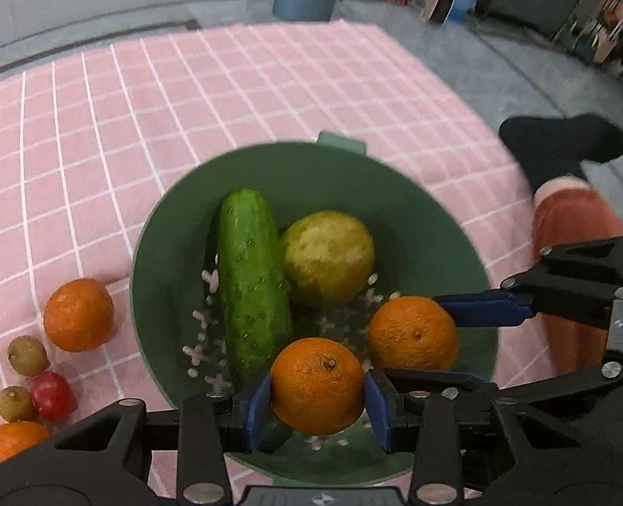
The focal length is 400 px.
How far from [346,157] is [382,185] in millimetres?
30

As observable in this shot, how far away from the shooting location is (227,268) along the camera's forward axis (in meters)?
0.211

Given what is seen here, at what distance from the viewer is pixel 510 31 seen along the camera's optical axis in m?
2.345

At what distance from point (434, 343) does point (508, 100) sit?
5.769 feet

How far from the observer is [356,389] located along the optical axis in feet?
0.491

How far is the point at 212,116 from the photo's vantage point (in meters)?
0.363

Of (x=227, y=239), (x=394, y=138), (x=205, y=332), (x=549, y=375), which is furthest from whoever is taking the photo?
(x=394, y=138)

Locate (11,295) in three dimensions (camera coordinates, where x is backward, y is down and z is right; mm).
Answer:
(-221, 25, -214)

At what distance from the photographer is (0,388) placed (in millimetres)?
186

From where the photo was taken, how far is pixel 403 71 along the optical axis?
51.1 centimetres

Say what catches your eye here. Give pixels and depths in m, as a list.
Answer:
- red fruit (53, 395): 0.180 m
- green colander bowl (161, 269): 0.199 m
- cloth (108, 105): 0.345 m
- cucumber (251, 291): 0.203 m
- yellow-green citrus (328, 259): 0.227 m

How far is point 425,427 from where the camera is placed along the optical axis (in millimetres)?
86

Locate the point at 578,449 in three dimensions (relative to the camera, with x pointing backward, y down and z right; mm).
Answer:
(-58, 38, 53)

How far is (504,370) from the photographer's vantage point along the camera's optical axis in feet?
0.929

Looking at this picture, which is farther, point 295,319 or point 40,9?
point 40,9

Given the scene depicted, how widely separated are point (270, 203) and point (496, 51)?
90.36 inches

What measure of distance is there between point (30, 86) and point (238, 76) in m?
0.251

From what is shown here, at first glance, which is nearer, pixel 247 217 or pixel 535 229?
pixel 247 217
